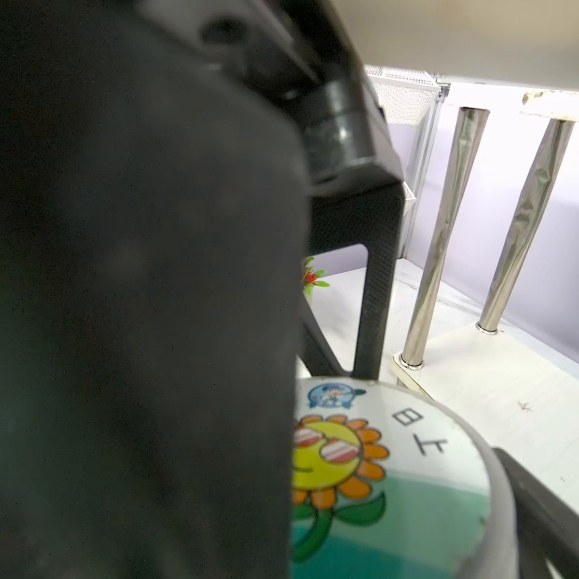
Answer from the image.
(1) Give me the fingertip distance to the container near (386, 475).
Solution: around 2.9 centimetres
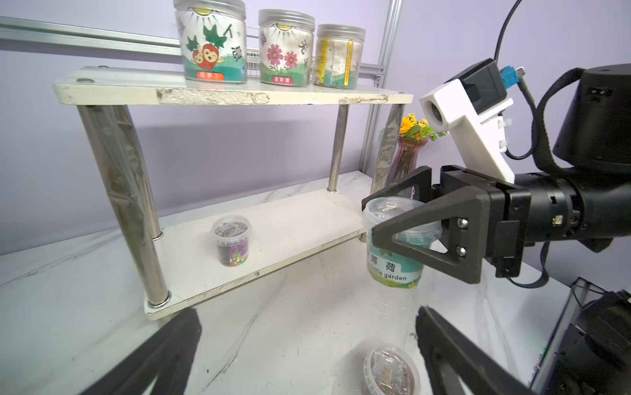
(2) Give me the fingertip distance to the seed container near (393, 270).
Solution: around 13.0 centimetres
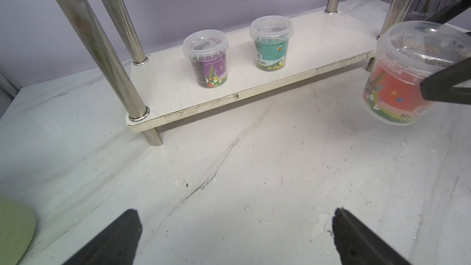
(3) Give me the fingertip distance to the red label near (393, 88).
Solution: around 16.4 centimetres
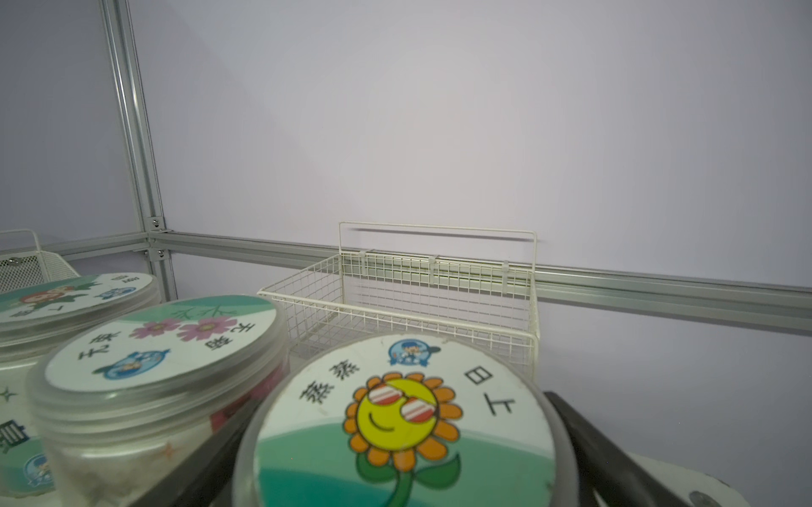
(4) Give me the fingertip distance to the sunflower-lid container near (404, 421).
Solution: around 2.9 centimetres
